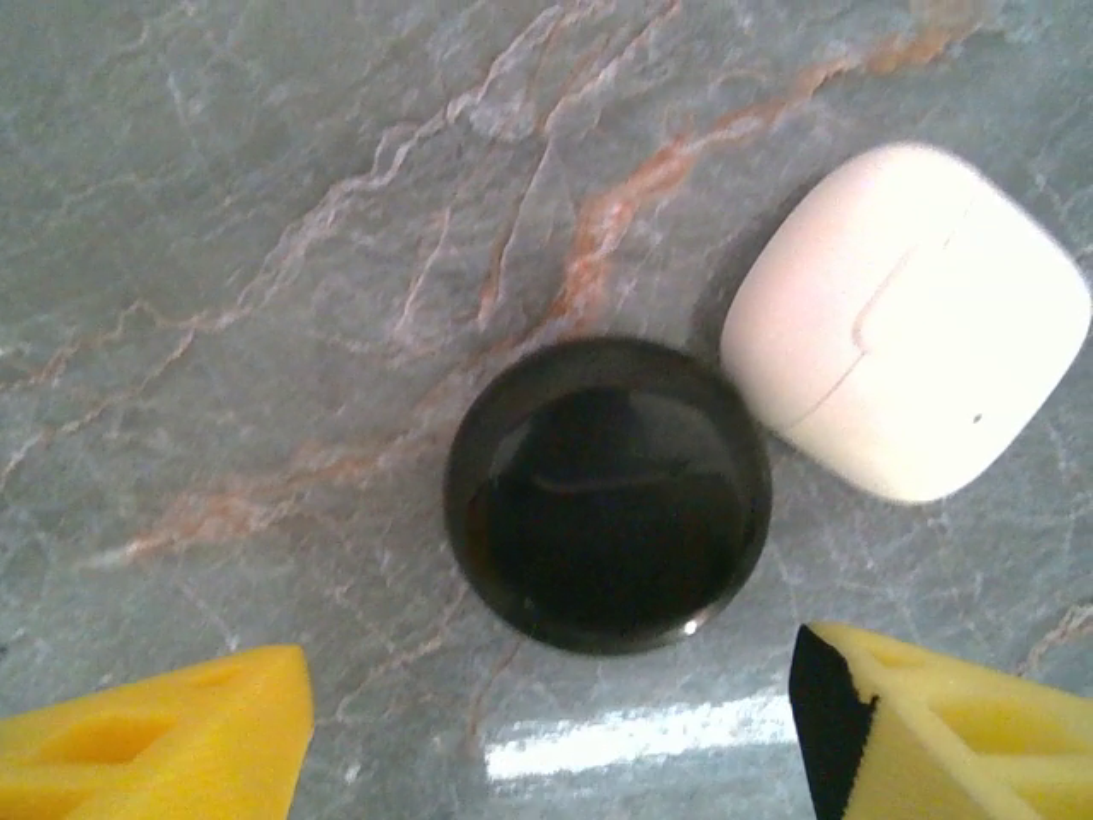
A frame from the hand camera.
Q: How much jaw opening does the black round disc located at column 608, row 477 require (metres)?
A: 0.049
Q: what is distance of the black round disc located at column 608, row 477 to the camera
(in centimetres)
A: 9.6
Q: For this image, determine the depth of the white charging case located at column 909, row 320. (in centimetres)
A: 9.2
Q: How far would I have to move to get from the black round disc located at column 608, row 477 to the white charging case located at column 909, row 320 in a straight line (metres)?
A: 0.047
